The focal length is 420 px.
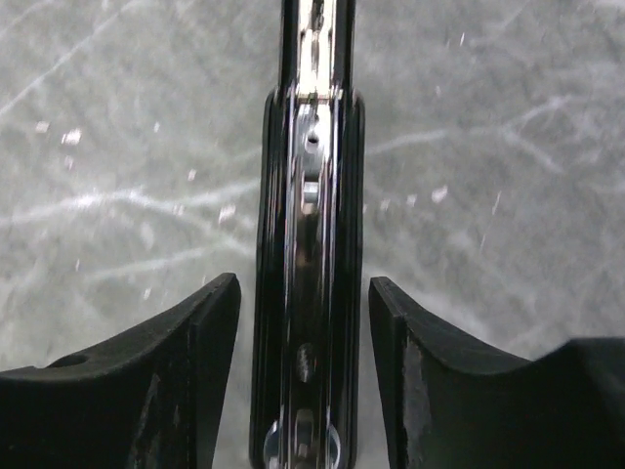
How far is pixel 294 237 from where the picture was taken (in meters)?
0.138

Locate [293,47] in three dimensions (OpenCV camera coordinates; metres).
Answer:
(-0.006, -0.061, 0.139)

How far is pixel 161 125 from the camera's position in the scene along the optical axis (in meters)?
0.165

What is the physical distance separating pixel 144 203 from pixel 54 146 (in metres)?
0.042

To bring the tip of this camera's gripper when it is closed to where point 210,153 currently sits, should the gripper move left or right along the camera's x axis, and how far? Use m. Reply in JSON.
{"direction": "left", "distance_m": 0.036}

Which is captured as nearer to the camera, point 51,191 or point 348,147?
point 348,147

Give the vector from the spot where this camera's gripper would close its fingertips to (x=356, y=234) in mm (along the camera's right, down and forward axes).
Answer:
(20, -18, 10)

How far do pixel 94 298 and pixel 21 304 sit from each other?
29mm

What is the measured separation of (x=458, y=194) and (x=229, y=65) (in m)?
0.101

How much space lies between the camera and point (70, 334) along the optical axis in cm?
16.9

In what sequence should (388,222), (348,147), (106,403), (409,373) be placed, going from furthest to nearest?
(388,222), (348,147), (409,373), (106,403)

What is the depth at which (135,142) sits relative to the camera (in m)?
0.165

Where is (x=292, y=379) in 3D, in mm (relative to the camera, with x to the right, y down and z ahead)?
(-6, 47, 139)

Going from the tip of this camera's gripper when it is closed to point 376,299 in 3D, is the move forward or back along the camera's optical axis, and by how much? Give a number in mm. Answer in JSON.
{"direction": "back", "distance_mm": 19}

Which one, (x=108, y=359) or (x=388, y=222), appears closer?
(x=108, y=359)

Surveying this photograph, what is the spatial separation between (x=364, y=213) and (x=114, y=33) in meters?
0.119

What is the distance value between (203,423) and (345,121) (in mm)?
98

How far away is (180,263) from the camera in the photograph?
166mm

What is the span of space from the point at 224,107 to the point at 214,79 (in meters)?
0.012

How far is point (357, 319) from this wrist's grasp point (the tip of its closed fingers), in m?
0.024

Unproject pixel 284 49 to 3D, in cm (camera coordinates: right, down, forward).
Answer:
(-0.9, -6.2, 14.1)

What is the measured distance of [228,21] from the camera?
0.162 metres

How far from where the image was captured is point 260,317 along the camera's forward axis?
0.146 metres

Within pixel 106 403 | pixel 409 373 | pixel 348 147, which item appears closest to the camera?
pixel 106 403

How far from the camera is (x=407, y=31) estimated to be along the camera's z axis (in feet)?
0.526

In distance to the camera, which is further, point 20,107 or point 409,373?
point 20,107

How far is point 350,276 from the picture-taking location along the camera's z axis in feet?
0.475
